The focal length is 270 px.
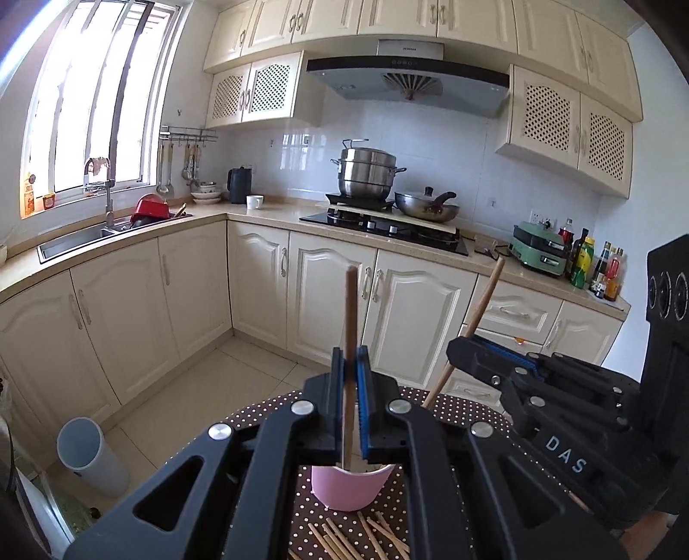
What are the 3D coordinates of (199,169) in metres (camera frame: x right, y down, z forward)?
(-1.055, -0.848, 1.540)

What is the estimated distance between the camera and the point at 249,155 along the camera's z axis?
1.761 meters

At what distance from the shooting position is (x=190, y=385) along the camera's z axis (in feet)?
3.673

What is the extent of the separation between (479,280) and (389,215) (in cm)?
47.5

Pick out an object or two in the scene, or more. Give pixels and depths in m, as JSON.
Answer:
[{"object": "pink cup", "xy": [351, 491], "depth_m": 0.190}]

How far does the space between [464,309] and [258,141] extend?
179.1 cm

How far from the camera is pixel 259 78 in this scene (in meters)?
1.199

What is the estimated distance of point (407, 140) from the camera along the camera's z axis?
1361 millimetres

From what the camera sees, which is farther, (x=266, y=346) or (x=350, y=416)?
(x=266, y=346)

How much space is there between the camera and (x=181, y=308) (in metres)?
1.118

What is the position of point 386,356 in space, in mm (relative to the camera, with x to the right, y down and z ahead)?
(188, 319, 1217)

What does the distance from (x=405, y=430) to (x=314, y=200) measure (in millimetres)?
1784

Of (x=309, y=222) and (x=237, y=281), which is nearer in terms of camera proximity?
(x=309, y=222)

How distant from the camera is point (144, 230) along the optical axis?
840mm

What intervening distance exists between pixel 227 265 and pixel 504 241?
1593 mm

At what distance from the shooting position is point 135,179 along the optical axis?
3.797 ft

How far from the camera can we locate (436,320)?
1062mm

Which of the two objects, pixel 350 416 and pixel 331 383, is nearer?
pixel 331 383
